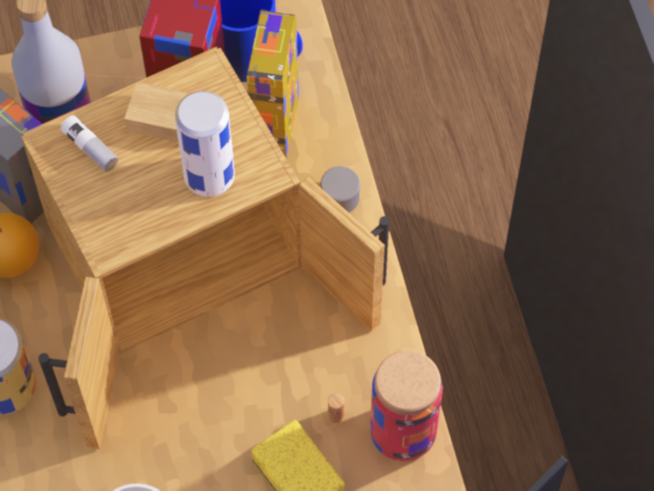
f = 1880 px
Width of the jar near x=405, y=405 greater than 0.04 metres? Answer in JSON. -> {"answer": true}
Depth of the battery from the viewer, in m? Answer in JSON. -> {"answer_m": 1.97}
